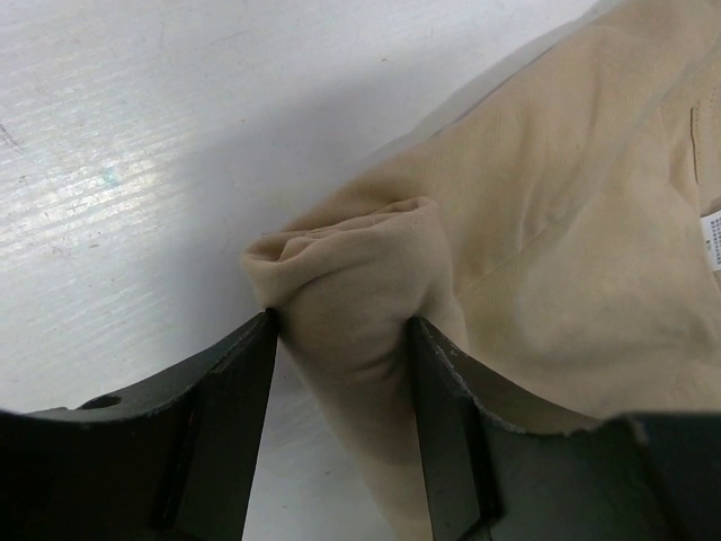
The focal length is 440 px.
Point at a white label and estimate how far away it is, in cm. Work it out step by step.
Pixel: (712, 222)
Edge pixels: (710, 215), (710, 264)
Size in pixels = 264 - 215 = 49 px
True size ≈ 2.6 cm
Depth = focal length · true size / size in pixels = 440 · 2.6 / 49 = 23.3 cm
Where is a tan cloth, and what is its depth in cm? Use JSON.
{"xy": [536, 228], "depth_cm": 19.4}
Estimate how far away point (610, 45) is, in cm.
18.8
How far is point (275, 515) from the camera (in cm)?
18.3
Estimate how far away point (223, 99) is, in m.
0.15
